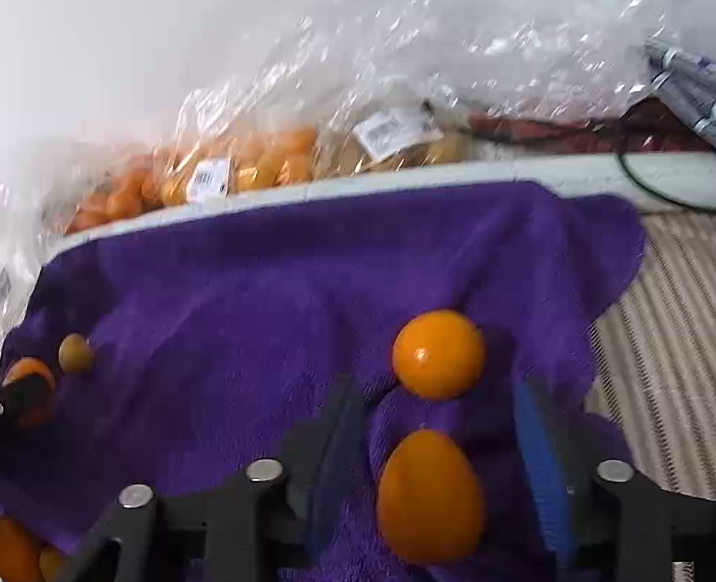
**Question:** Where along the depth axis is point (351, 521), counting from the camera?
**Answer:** 14.1 cm.

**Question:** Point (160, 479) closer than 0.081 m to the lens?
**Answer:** Nope.

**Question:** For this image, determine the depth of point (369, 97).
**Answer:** 29.5 cm.

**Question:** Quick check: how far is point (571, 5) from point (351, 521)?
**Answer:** 33.9 cm.

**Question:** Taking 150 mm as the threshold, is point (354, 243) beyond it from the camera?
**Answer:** Yep.

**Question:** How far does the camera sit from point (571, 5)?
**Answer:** 24.1 cm.

